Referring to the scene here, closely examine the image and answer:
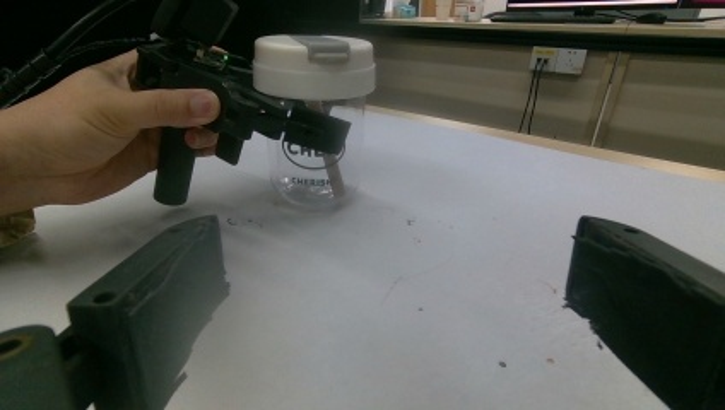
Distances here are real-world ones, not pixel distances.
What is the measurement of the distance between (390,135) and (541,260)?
251mm

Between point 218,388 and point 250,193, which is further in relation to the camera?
point 250,193

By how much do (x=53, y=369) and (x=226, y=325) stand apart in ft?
0.470

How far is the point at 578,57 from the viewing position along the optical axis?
1.240m

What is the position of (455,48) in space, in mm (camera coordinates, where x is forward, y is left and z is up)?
(1451, -367, 611)

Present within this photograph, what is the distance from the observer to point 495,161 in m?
0.369

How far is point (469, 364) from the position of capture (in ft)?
0.539

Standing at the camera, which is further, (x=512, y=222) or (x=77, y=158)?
(x=512, y=222)

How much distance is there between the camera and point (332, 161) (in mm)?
254

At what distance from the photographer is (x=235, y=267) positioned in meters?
0.227

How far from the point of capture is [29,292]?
0.687 feet

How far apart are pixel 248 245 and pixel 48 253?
13.0cm

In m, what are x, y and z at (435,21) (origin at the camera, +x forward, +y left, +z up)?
(1.447, -0.286, 0.717)

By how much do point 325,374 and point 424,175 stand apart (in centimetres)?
21.9

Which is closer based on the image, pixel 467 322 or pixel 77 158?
pixel 467 322

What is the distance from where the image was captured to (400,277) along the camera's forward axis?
0.709 ft

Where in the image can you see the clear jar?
(312, 163)

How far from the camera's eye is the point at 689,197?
0.977ft
